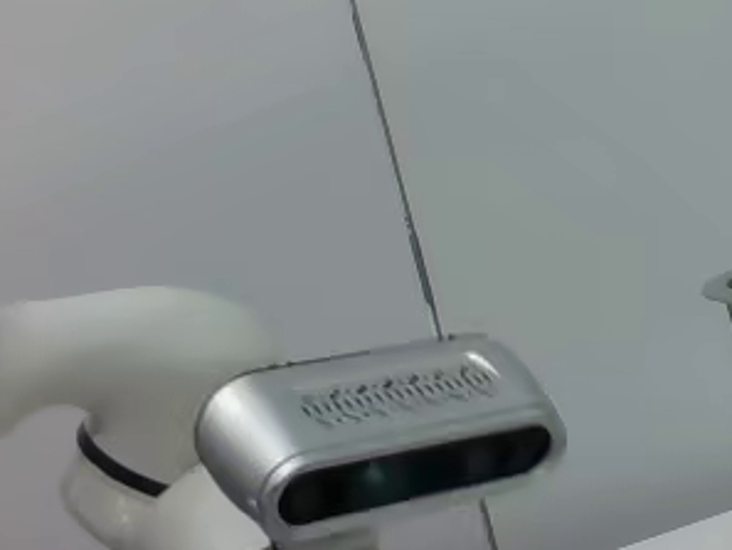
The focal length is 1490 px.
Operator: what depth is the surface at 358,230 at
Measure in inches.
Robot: Roughly 36.3 in.
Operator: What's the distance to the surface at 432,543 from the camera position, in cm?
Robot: Roughly 94.6 cm.
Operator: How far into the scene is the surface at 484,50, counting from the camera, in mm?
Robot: Roughly 915 mm.
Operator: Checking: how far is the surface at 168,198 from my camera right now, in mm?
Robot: Roughly 911 mm.
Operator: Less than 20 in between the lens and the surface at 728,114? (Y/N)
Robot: N.
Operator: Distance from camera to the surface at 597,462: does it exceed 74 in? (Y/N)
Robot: N.
